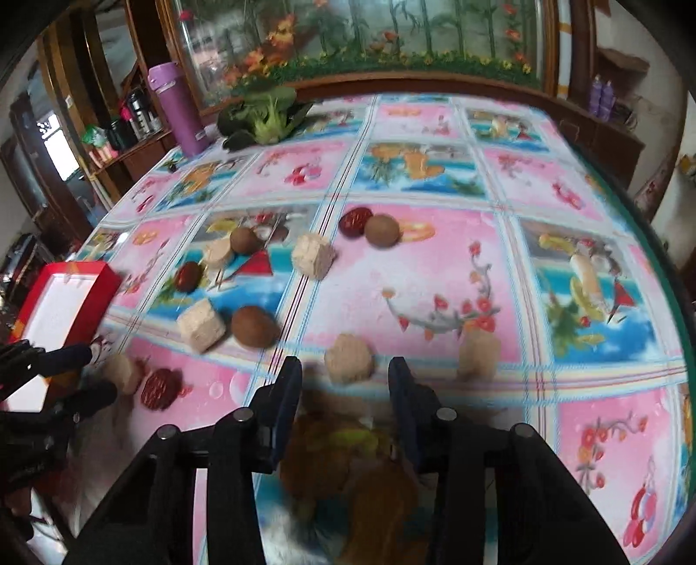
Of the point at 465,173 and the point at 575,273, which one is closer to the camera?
the point at 575,273

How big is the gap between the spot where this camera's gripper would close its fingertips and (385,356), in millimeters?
20

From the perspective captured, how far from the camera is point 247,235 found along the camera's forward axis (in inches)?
7.22

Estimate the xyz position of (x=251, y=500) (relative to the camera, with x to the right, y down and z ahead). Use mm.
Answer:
(-22, 48, 46)

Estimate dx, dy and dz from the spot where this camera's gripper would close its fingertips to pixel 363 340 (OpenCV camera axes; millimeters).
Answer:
(9, -12, 11)

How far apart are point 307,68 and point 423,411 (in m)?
1.36

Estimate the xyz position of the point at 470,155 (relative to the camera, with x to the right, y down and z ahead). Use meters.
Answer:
(0.145, -0.159, 0.254)

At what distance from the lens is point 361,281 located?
0.16m

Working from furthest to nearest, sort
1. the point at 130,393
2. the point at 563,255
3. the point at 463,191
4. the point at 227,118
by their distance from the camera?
the point at 227,118 > the point at 463,191 > the point at 563,255 > the point at 130,393

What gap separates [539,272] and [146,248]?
36.9 centimetres

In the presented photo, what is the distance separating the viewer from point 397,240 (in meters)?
0.18

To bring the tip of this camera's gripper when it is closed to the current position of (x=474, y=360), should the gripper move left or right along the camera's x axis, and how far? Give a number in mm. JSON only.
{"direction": "right", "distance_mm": 64}

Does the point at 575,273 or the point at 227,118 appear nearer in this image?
the point at 575,273

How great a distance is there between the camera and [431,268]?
6.41 inches

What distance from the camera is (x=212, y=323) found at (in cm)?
13.8

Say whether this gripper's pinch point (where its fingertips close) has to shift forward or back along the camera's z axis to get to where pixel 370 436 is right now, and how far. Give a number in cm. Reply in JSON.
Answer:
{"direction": "back", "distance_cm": 2.0}

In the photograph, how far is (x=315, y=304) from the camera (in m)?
0.16

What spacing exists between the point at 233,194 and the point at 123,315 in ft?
0.56

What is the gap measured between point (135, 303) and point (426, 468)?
249 mm

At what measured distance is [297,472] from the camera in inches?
4.01

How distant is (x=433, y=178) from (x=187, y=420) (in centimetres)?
27.1

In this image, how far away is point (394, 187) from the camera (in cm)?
22.3

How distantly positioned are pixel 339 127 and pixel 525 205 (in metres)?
0.29

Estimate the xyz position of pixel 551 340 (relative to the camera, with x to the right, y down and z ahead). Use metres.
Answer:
(0.119, 0.027, 0.119)

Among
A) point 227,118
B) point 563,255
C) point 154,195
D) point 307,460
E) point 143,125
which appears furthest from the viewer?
point 143,125

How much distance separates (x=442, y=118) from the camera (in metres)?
0.33

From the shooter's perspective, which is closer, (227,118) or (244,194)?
(244,194)
